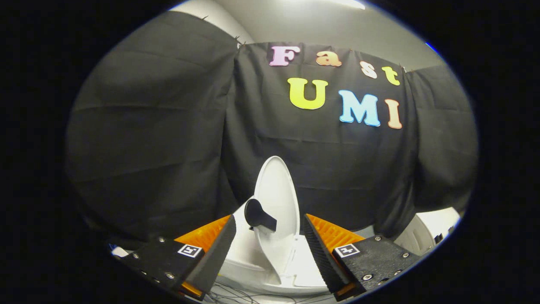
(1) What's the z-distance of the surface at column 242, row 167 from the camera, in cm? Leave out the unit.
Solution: 104.1
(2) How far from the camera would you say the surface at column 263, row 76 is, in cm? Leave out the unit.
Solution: 104.0
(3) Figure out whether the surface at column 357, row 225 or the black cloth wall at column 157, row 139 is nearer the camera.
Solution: black cloth wall at column 157, row 139
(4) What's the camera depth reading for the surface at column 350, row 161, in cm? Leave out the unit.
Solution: 95.3
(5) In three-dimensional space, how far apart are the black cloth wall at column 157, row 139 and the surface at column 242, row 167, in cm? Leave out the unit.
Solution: 64.9
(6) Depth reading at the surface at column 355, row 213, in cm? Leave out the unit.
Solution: 96.7
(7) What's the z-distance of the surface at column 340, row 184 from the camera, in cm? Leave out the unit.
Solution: 97.0
